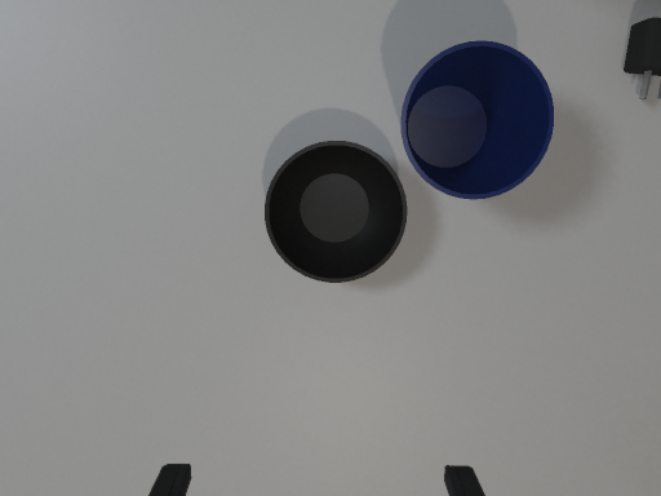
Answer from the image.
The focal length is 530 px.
Prompt: What is the depth value of the bowl at [336, 211]?
Response: 39.5 cm

Prompt: Estimate depth: the plug at [644, 53].
Response: 35.9 cm

Prompt: Give me the depth of the cup at [477, 119].
Response: 38.5 cm

Prompt: I want to know how far the spot at [293, 45] is from the cup at [477, 119].
Response: 14.2 cm

Prompt: 77 cm: is the spot at [293, 45] farther than that from the camera?
Response: Nope

Prompt: How far does the spot at [429, 111] lie from the point of view of this shot?
Response: 38.3 cm

Prompt: 17 cm — is the spot at [162, 300] closer than that to the camera?
Response: Nope

Prompt: Give me the depth of the spot at [292, 162].
Response: 35.8 cm

